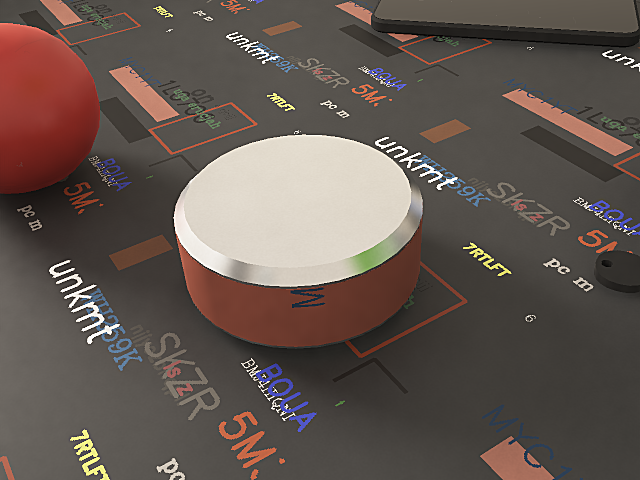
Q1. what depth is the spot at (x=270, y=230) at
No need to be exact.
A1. 0.23 m.

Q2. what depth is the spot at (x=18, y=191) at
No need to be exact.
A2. 0.30 m.

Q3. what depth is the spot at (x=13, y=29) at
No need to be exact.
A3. 0.29 m.

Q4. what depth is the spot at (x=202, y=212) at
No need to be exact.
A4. 0.24 m.

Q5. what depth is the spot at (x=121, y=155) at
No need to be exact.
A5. 0.34 m.

